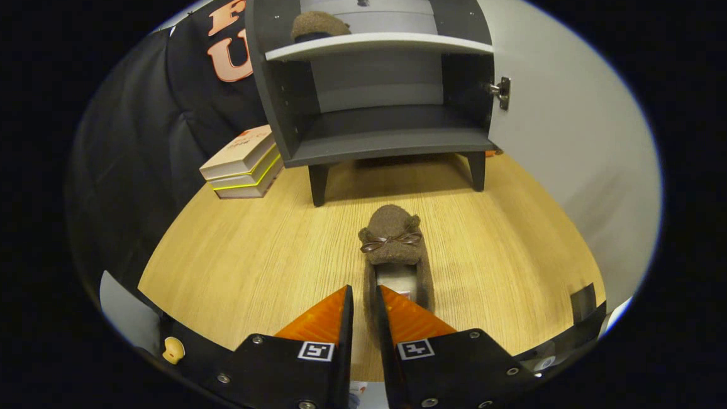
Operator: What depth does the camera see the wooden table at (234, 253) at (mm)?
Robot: The depth is 305 millimeters.
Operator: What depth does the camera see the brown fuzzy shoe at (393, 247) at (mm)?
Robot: The depth is 203 millimeters.
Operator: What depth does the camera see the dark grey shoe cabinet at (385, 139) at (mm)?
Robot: The depth is 304 millimeters.
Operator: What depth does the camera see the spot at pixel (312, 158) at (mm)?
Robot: The depth is 285 millimeters.
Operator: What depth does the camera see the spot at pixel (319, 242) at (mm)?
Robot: The depth is 311 millimeters.
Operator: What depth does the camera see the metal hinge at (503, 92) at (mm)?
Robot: The depth is 192 millimeters.
